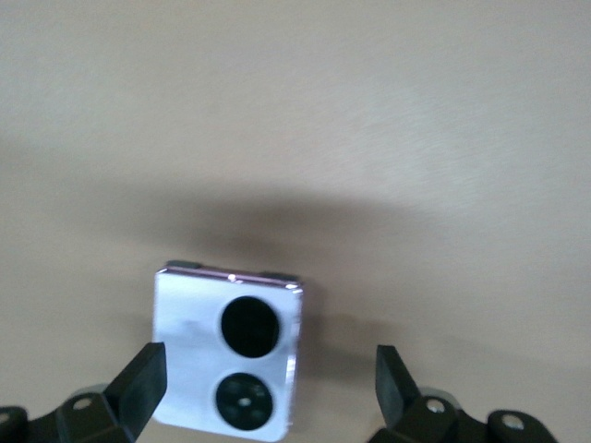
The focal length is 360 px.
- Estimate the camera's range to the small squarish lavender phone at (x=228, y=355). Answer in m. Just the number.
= 0.181
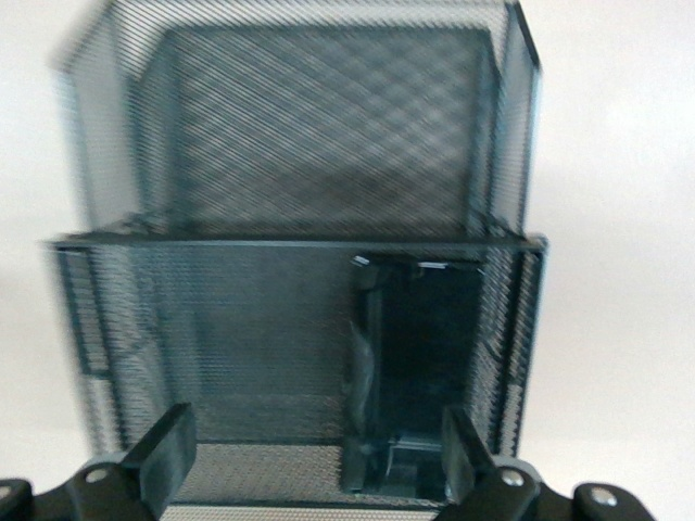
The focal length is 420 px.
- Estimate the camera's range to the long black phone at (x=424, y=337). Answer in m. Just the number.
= 0.235
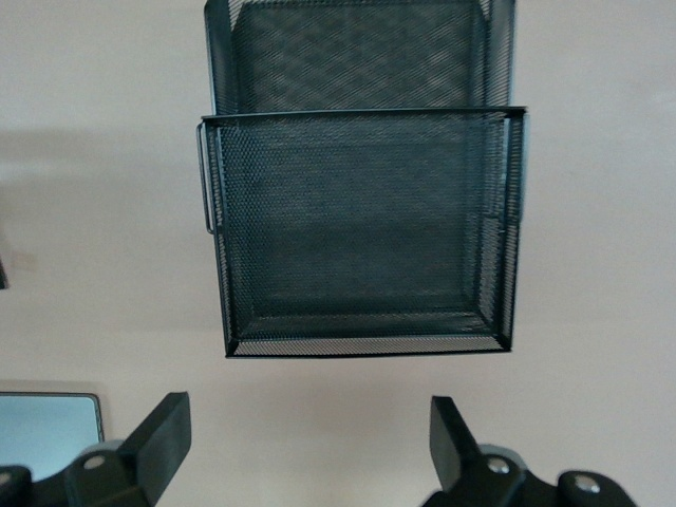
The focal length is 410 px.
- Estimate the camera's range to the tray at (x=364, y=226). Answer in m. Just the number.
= 0.474
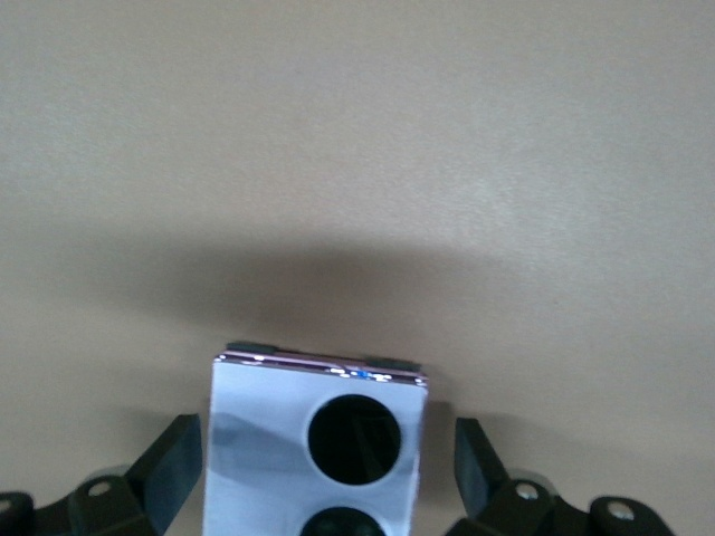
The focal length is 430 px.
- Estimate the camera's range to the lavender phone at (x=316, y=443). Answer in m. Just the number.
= 0.147
